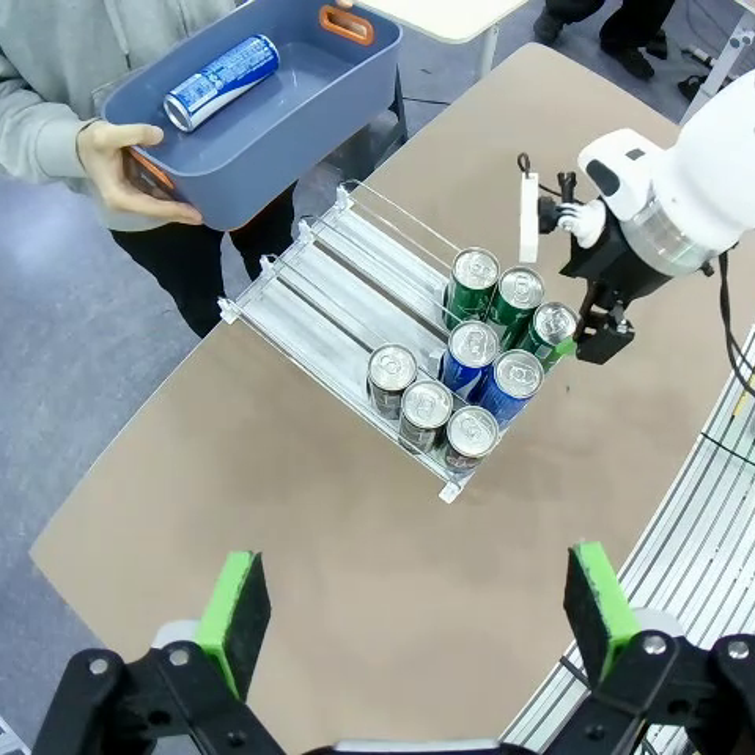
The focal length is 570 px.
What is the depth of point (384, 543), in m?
0.64
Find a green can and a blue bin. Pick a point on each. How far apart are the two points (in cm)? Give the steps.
Green can: pixel (469, 291), depth ≈ 59.7 cm
Blue bin: pixel (235, 164), depth ≈ 46.4 cm
Difference in the image plane ≈ 24.0 cm
Depth difference = 59.7 - 46.4 = 13.3 cm
Distance = sqrt(difference in the image plane^2 + depth difference^2) = sqrt(24.0^2 + 13.3^2) = 27.4 cm
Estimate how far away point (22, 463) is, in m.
1.46
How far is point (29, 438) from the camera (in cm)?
148.4
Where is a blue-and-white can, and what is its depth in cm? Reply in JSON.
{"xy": [249, 63], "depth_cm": 53.1}
